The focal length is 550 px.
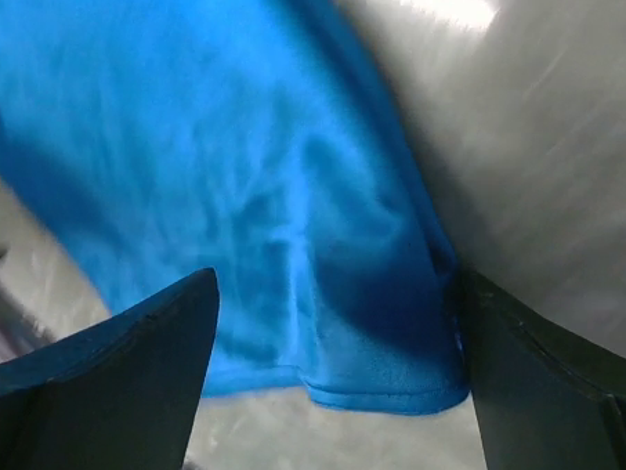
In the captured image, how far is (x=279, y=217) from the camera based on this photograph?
0.562ft

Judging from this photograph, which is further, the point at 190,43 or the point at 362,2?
the point at 190,43

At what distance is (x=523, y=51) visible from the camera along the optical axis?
0.344 ft

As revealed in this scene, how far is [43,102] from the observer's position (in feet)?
0.766

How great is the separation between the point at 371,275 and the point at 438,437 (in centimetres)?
8.5

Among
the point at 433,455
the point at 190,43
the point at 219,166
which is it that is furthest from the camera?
the point at 433,455

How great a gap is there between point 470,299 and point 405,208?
1.10 inches

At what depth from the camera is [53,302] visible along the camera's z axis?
417mm

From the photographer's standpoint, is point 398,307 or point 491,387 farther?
point 398,307

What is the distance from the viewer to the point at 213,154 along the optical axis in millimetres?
178

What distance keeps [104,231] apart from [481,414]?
20.7 cm

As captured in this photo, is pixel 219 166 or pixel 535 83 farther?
pixel 219 166

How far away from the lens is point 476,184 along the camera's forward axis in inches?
5.08

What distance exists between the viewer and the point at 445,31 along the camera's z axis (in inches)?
4.45

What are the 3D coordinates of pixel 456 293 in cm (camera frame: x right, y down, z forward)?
(3.9, 1.6, 14.7)

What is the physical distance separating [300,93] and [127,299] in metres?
0.196

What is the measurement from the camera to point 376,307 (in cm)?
15.3

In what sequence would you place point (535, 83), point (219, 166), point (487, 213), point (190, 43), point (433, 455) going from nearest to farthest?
point (535, 83) → point (487, 213) → point (190, 43) → point (219, 166) → point (433, 455)

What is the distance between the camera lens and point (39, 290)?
42.6 centimetres

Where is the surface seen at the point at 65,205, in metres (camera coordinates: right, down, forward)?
(-0.123, -0.015, 0.280)

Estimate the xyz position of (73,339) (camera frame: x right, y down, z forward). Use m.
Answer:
(-0.043, 0.019, 0.101)
